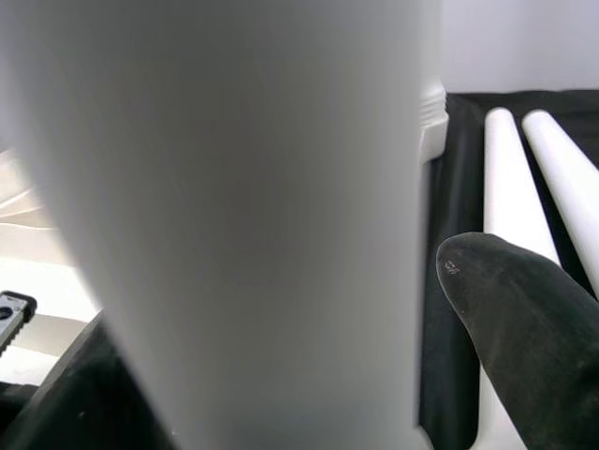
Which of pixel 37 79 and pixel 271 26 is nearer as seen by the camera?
pixel 271 26

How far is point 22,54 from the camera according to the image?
90 millimetres

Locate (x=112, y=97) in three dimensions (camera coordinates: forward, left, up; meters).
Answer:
(0.051, 0.026, 0.017)

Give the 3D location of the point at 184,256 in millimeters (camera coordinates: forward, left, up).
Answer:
(61, 19, -6)

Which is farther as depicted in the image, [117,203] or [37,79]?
[37,79]

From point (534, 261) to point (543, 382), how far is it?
23 millimetres

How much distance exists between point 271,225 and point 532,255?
5.3cm

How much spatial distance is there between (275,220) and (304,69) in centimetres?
3.4

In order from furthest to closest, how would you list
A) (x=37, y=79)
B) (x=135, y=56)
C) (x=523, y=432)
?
1. (x=37, y=79)
2. (x=523, y=432)
3. (x=135, y=56)

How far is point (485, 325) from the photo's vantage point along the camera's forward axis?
0.075m

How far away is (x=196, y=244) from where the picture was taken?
6.0cm

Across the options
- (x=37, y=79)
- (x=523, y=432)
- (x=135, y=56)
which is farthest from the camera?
(x=37, y=79)

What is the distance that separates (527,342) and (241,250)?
0.170ft

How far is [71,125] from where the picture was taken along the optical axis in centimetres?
7.6

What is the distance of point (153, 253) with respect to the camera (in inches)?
2.25

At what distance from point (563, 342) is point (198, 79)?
6.8 centimetres

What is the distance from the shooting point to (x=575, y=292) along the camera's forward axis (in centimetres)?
6.5

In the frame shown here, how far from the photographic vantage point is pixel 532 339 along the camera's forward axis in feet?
0.211

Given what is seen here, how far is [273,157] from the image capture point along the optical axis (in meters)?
0.062

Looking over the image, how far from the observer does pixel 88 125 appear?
2.62 inches

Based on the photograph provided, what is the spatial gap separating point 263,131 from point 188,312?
3.3 centimetres

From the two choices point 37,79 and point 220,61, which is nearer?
point 220,61

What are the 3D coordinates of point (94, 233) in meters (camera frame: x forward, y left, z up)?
(0.071, 0.039, -0.003)
